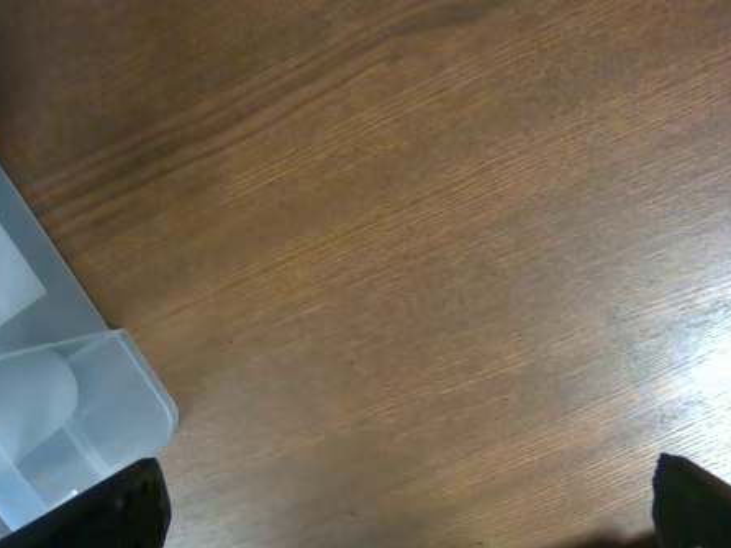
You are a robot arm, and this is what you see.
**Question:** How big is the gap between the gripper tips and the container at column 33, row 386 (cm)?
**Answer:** 26.8

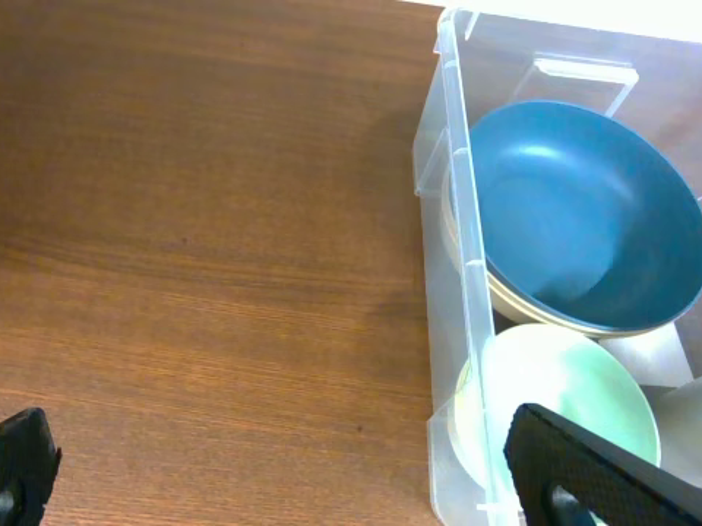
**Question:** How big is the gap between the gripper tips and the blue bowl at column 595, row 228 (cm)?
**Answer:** 42.5

